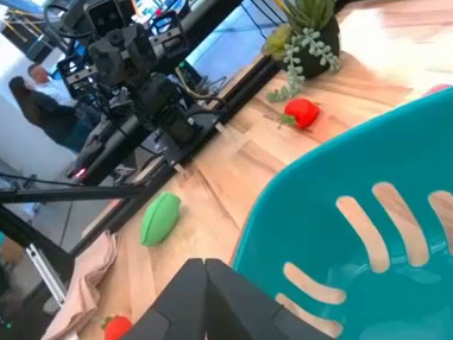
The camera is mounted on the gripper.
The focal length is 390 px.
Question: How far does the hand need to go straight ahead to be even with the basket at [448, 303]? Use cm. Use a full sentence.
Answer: In the pointing direction, the distance still to close between the jaws and the basket at [448, 303] is 9 centimetres.

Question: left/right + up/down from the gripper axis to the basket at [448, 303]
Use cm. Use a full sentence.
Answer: Aligning the claw with the basket at [448, 303] in the gripper's own frame takes 15 centimetres to the right and 8 centimetres down.

